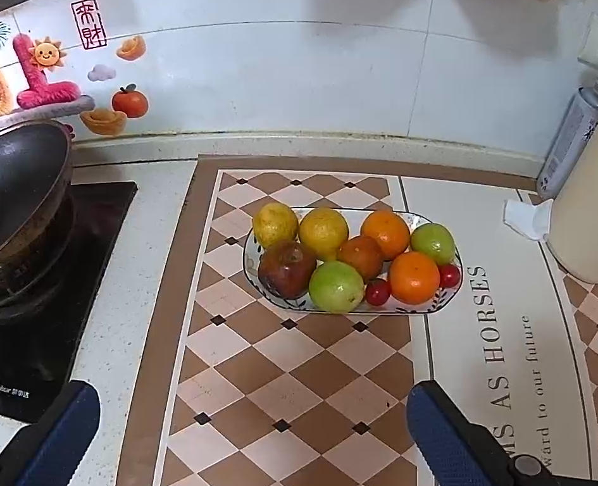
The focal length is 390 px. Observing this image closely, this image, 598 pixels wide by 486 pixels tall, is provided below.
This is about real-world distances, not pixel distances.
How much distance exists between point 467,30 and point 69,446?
597mm

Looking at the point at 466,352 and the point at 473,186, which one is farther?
the point at 473,186

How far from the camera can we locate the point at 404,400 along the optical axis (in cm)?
38.7

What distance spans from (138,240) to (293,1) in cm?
39.4

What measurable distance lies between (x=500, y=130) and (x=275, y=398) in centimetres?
54.9

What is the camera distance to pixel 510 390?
0.391 metres

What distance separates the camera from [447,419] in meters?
0.090

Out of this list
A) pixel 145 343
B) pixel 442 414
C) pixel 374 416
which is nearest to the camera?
pixel 442 414

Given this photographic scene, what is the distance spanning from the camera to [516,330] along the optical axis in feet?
1.447

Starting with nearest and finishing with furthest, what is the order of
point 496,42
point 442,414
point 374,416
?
point 442,414 < point 374,416 < point 496,42

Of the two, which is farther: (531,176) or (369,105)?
(531,176)

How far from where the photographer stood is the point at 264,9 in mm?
445

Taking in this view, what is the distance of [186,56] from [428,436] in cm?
55.0

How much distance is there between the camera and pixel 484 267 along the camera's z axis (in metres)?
0.504

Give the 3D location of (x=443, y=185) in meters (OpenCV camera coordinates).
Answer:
(0.240, -0.096, 0.605)

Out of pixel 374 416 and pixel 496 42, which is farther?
pixel 496 42

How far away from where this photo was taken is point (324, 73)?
0.525 meters

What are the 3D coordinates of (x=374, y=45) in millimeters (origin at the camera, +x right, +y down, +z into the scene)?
(112, -274, 485)

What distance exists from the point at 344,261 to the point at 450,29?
1.182 ft

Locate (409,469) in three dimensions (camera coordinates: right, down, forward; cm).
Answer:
(12.0, 22.8, 33.8)

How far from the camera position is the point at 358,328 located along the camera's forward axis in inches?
17.38

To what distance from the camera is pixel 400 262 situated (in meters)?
0.439

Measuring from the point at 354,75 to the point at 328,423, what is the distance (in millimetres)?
460
